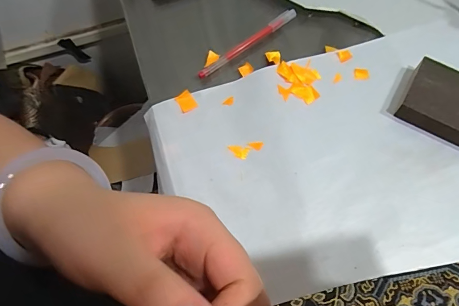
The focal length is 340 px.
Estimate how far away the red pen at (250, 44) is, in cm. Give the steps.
Edge pixels: (199, 78), (295, 10)
Real size across the line of sight: about 14.2 cm
Apparent size = sqrt((295 - 199)^2 + (78 - 10)^2) = 118 px
Distance from the camera = focal length * real size / apparent size = 340 * 14.2 / 118 = 40.9 cm
